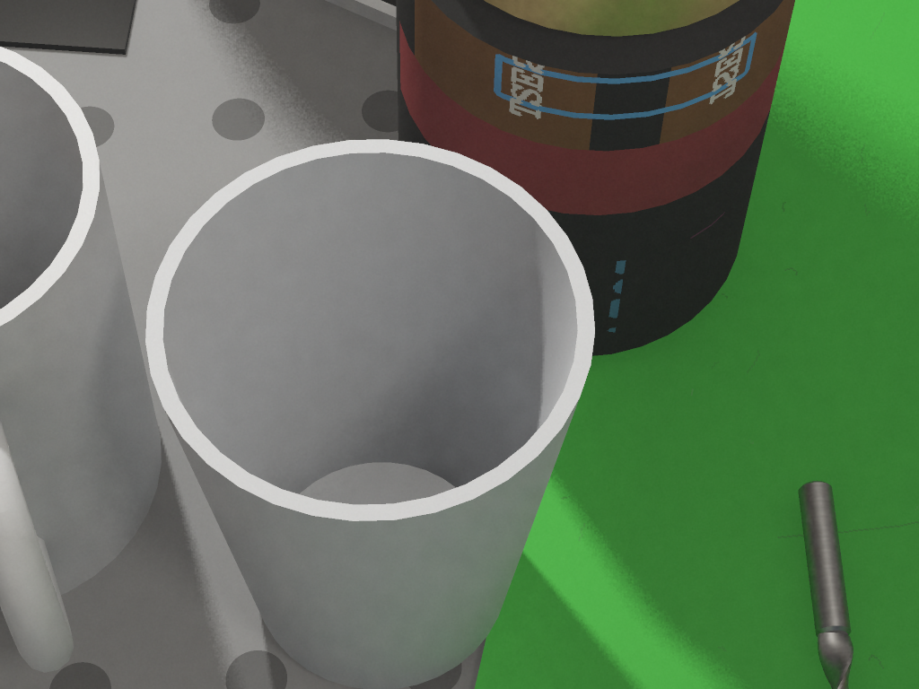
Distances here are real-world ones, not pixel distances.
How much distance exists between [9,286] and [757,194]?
0.18 metres

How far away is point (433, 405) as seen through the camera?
44.2 cm

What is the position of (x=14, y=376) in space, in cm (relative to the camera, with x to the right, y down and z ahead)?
(-7.9, 0.6, 37.9)

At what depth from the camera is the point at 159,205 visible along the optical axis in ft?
1.66

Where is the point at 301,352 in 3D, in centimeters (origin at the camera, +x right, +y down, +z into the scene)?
(-3.2, 0.2, 42.4)

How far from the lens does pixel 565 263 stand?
1.223 ft

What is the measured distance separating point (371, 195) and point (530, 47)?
0.132ft

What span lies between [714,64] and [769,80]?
3.1 cm

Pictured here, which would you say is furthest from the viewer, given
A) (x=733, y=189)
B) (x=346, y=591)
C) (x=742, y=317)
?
(x=742, y=317)

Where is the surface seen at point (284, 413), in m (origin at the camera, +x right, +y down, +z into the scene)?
(-0.036, 0.014, 0.434)

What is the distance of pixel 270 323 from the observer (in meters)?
0.41

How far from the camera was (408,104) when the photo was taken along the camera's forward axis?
43.8 cm

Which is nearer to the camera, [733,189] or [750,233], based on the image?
[733,189]

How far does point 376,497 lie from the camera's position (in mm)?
458

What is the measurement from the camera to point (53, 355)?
383mm

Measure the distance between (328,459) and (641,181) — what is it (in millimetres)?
94

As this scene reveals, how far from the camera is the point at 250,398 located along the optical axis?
0.42 meters

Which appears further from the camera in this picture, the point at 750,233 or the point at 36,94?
the point at 750,233

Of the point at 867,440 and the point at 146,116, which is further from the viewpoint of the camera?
the point at 146,116

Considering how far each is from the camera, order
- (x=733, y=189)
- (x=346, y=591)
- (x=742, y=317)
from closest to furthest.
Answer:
(x=346, y=591), (x=733, y=189), (x=742, y=317)

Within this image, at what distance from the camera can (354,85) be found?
525 mm

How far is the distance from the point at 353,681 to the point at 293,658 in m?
0.01

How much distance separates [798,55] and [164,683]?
22.1 cm
